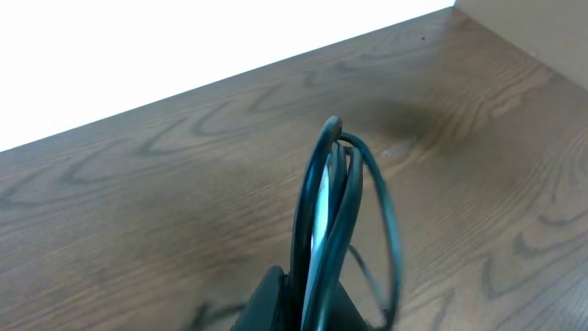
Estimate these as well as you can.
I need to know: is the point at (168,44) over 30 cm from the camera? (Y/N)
Y

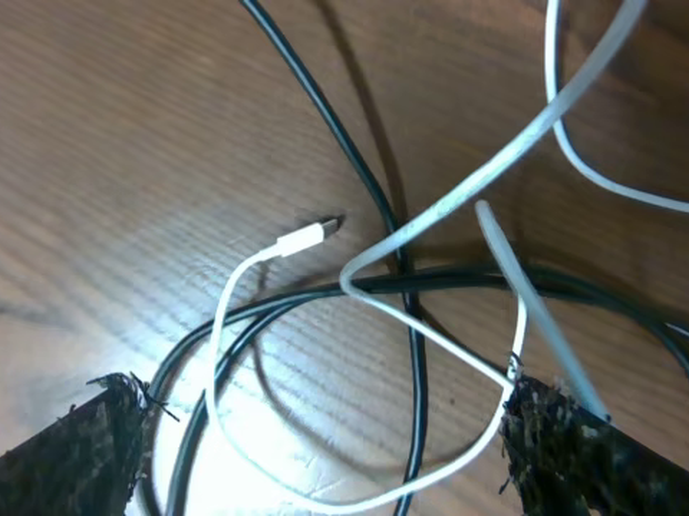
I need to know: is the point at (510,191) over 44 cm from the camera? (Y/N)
N

